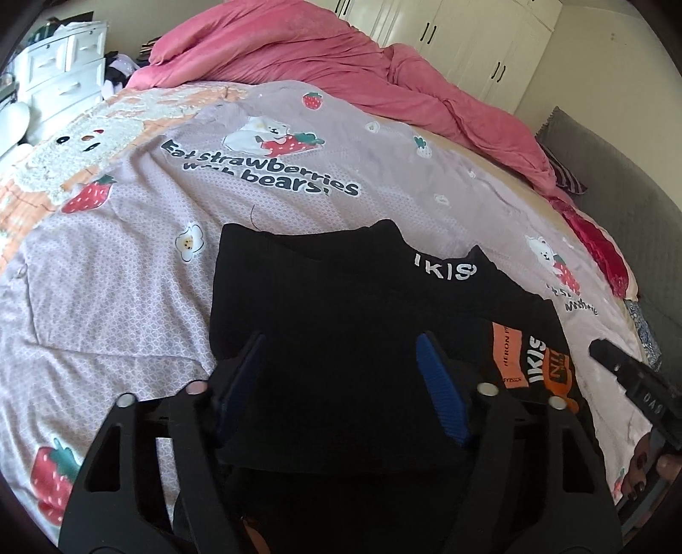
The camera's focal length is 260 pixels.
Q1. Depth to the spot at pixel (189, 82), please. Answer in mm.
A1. 535 mm

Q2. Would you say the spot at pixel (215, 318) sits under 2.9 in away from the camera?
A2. no

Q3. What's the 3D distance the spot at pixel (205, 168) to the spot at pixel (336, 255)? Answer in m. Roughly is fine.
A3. 0.18 m

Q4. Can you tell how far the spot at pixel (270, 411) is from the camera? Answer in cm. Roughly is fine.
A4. 12 cm

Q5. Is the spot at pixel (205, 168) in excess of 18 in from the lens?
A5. no

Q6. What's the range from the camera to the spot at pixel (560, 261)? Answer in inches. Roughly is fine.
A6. 16 in

